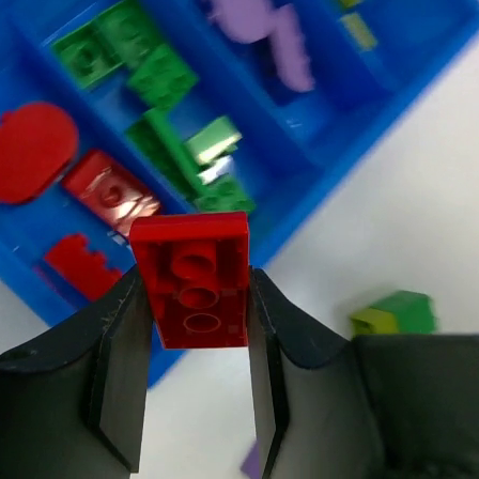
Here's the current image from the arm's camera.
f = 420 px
1. Within the frame, could more equal-width items be lined up side by side to the left of the green lego seen at x=165, y=78 than to its right?
no
2. If a scanner swept across the photo starting from its left edge, which would it reach first, the green lego seen at x=165, y=78 or the green brick seen at x=89, y=57?
the green brick
